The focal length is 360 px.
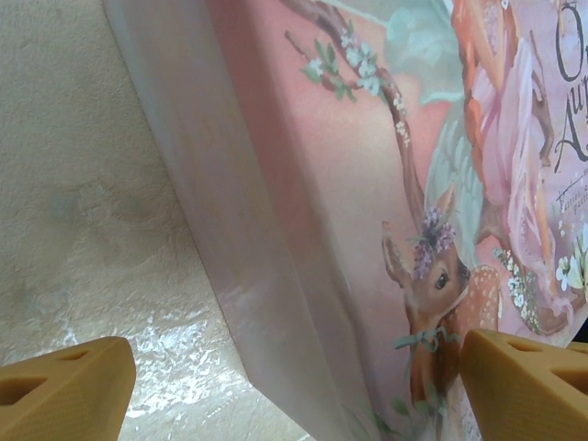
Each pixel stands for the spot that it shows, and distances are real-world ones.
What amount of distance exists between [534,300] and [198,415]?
0.13 m

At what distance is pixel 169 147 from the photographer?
118 millimetres

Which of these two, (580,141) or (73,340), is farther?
(580,141)

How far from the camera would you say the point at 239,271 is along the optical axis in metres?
0.11

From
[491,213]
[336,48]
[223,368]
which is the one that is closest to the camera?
[336,48]

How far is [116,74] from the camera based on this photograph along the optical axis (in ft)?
0.40

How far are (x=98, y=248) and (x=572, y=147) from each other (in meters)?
0.18

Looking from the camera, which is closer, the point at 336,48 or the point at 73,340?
the point at 336,48

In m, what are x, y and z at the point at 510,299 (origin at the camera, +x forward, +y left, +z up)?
(0.108, -0.067, -0.025)

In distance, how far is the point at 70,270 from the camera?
11.6 centimetres

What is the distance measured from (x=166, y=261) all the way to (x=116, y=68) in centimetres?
7.0

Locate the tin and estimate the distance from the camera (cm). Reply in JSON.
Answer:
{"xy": [367, 184], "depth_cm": 7.1}

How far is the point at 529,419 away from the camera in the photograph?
0.07 m

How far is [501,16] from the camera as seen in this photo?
0.10 metres

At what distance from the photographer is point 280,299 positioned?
9.1 cm

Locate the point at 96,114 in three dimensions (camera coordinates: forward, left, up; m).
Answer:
(0.118, 0.064, 0.035)

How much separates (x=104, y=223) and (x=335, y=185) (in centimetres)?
9.0

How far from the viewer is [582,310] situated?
14.5 centimetres
